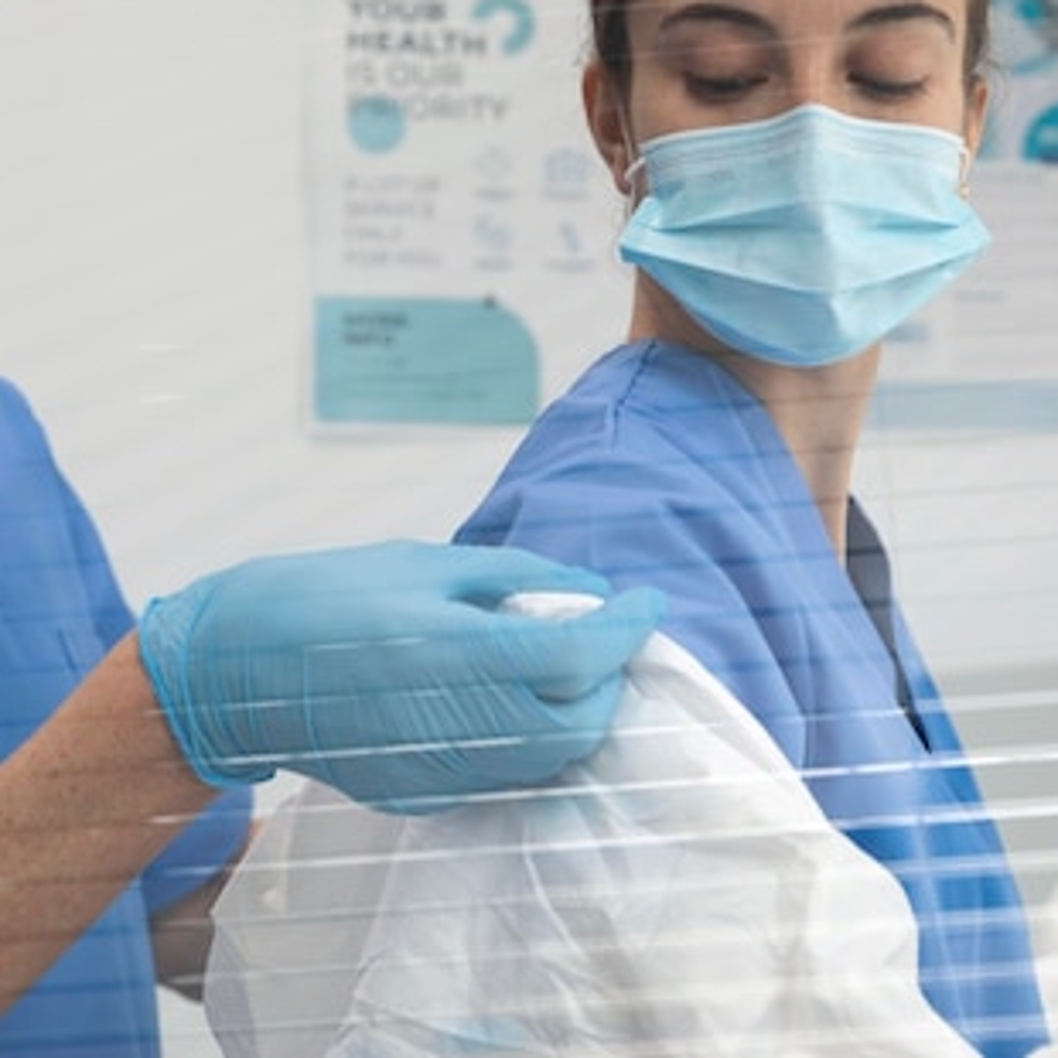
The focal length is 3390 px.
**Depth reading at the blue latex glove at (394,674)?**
1.38 metres

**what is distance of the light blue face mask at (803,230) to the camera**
1.38 metres

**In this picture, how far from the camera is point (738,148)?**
1.39 metres

